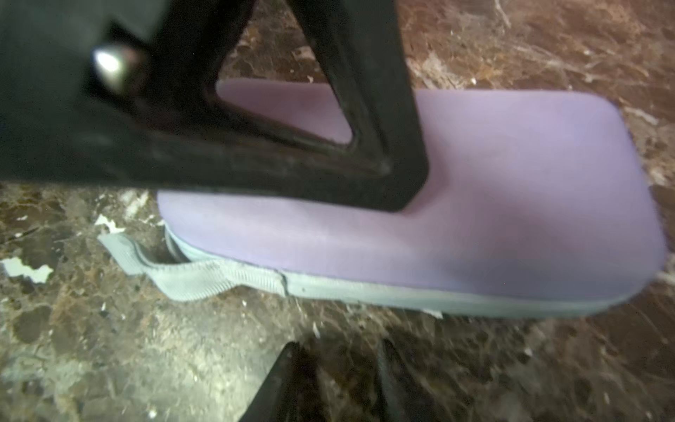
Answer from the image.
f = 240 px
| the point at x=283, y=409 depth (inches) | 2.7 |
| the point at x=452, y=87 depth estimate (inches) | 5.6 |
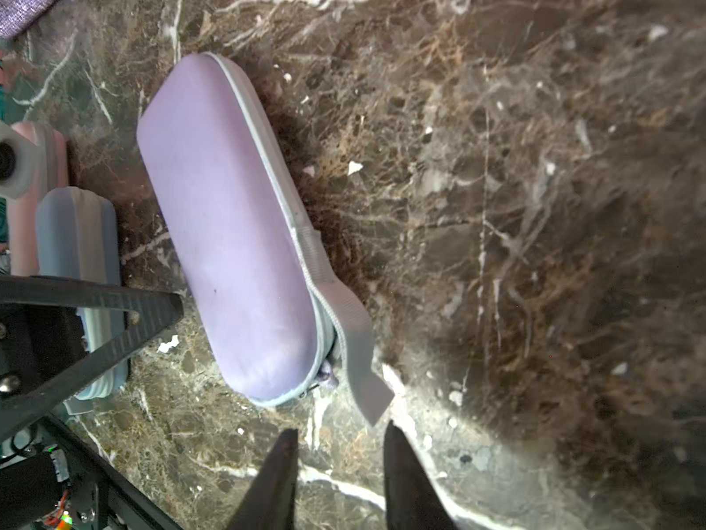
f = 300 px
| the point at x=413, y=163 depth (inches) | 5.5 |
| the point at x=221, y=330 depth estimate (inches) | 5.8 |
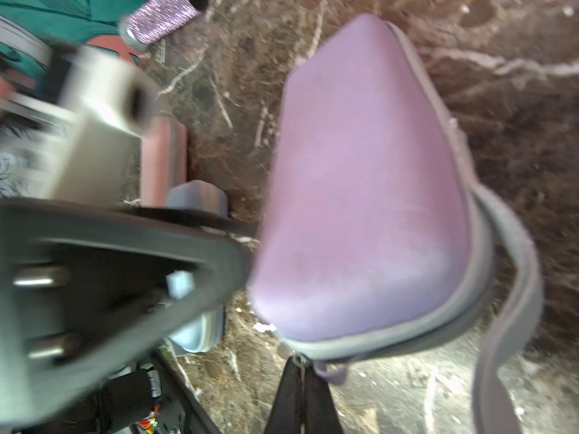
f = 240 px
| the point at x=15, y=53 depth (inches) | 17.4 |
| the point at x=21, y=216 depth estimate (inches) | 2.9 |
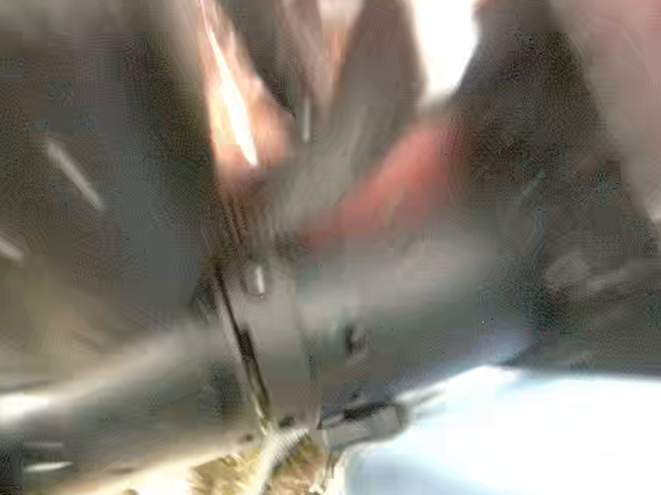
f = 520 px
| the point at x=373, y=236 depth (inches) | 4.0 |
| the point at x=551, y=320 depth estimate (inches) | 4.5 |
